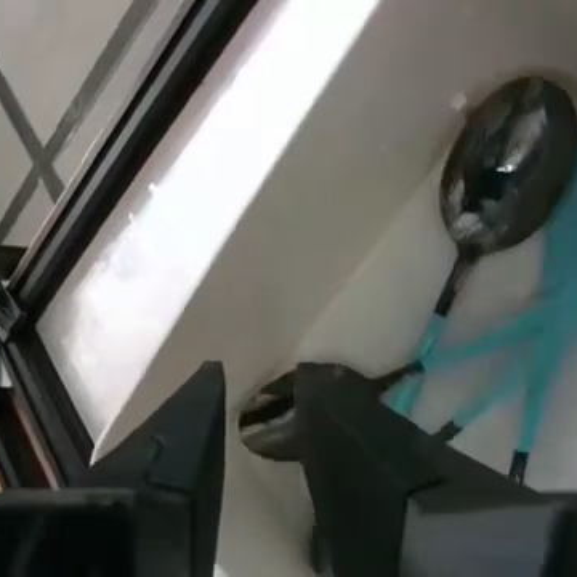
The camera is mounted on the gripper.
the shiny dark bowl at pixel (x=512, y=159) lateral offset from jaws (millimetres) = right by 81
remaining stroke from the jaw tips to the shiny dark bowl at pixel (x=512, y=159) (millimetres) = 66
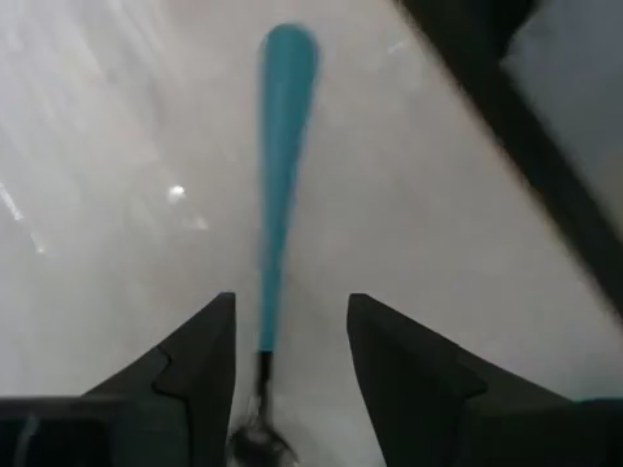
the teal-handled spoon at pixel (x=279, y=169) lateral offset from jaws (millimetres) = left by 3
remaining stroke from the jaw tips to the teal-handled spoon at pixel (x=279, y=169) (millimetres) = 35
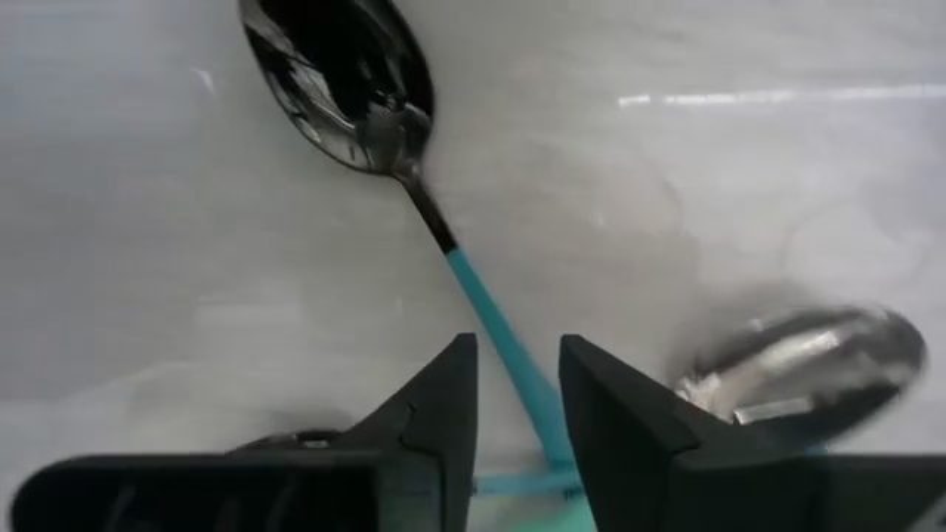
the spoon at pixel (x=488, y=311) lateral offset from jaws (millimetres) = left by 7
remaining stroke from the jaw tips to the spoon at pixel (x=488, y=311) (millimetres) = 26
